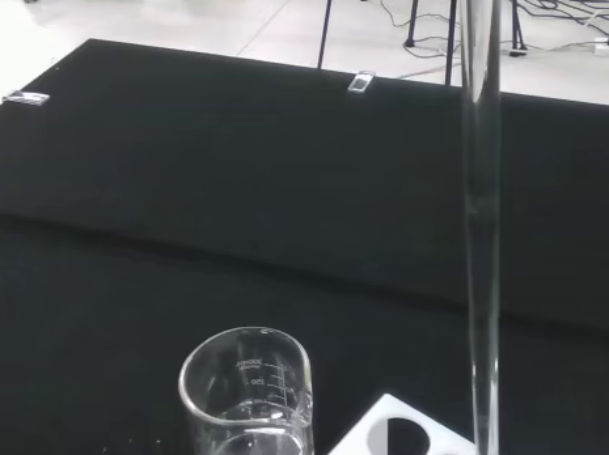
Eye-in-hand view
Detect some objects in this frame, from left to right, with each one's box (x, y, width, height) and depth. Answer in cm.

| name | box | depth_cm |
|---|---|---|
| metal clip | [3, 90, 47, 16] | 85.1 |
| metal clip | [348, 72, 28, 22] | 88.2 |

